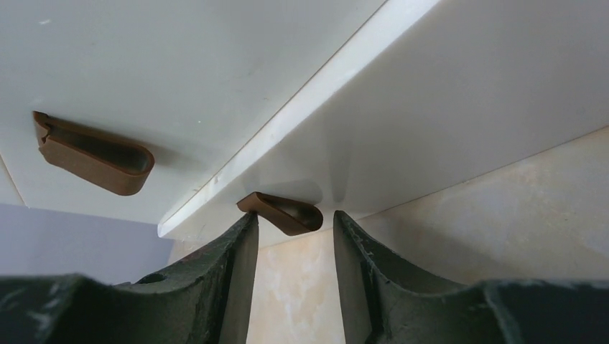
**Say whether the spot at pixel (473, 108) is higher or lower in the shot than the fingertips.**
higher

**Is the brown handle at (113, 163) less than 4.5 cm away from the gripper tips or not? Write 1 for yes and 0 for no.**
0

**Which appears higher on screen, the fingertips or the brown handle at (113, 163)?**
the brown handle at (113, 163)

